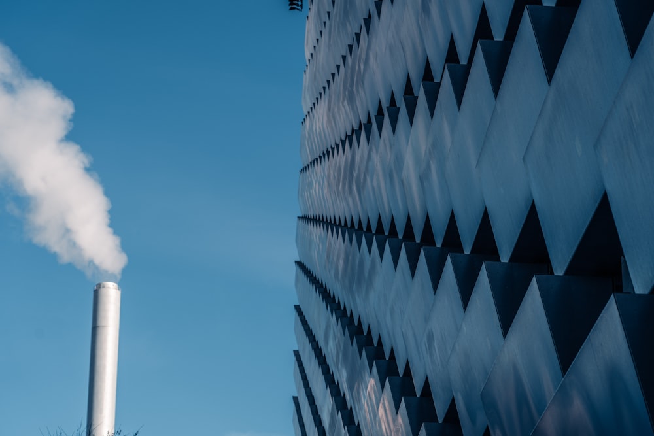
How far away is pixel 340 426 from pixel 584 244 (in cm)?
2500

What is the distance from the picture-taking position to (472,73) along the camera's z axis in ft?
46.8

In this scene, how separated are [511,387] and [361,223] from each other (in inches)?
726

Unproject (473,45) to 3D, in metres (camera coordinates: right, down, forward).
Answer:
(2.94, -3.47, 15.38)

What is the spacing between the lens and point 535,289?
1068cm

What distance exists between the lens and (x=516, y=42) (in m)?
11.8

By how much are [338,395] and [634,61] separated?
96.1ft

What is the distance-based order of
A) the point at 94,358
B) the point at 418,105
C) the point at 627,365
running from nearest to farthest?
1. the point at 627,365
2. the point at 418,105
3. the point at 94,358

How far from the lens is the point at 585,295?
1062 cm

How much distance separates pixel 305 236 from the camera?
58906mm

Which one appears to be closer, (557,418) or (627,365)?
(627,365)

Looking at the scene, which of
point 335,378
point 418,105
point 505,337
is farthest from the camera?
point 335,378

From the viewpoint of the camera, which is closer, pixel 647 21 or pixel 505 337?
pixel 647 21

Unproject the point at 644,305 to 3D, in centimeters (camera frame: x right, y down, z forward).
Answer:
(342, 95, 826)

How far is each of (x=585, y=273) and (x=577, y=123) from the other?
2.28 meters

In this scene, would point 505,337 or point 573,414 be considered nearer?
point 573,414

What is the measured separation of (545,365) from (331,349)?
27.5 meters

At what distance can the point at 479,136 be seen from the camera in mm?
13922

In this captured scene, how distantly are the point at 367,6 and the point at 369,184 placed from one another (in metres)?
7.67

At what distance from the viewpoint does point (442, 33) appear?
17.1 metres

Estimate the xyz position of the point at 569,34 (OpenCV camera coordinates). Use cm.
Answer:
(310, -234, 977)

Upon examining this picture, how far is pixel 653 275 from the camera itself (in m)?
8.25

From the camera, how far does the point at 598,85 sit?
916cm
